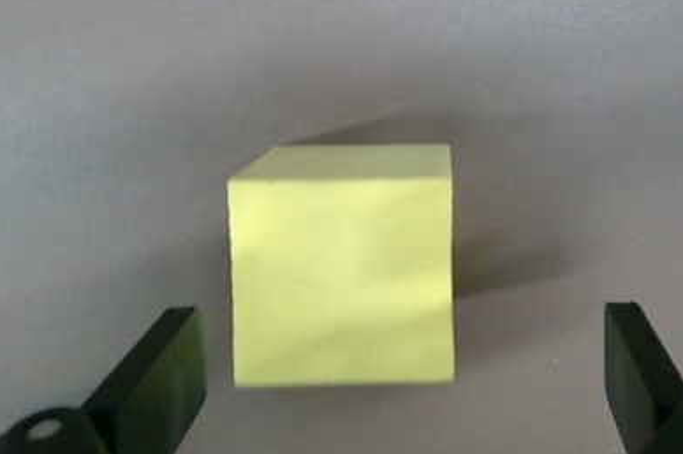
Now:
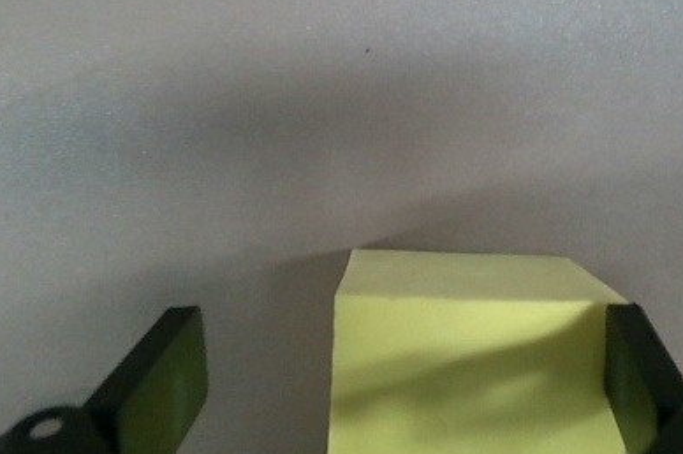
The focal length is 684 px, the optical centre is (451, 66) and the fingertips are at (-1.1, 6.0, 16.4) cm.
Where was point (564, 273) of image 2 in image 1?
[434, 157]
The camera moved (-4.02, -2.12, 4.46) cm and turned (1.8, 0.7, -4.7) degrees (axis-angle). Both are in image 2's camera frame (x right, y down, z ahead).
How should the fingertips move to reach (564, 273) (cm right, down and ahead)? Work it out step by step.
Same point in image 1: (434, 157)
Lens distortion: small
Corrected for the turn = (434, 157) rotated by (-1.8, -0.7, 4.7) degrees = (417, 177)
Parallax in x = 417 - 564 = -147 px
Pixels from centre = 417 - 451 = -34 px
Depth = (focal length × move right - pixels from centre × move ahead) / parallax = (684 × (-4.02) - (-34) × 4.46) / (-147) = (-2749.68 - (-151.64)) / (-147) = -2598.04 / (-147) = 17.7 cm
Right of the camera = (x - centre x) × depth / focal length = (564 - 451) × 17.7 / 684 = 2.9 cm
Down from the camera = (y - centre y) × depth / focal length = (273 - 66) × 17.7 / 684 = 5.4 cm
From the fingertips = (right, down, depth) - fingertips = (2.9, 5.4, 17.7) - (-1.1, 6.0, 16.4) = (4.0, -0.6, 1.3) cm
If I closed now, would that point be between the fingertips? maybe
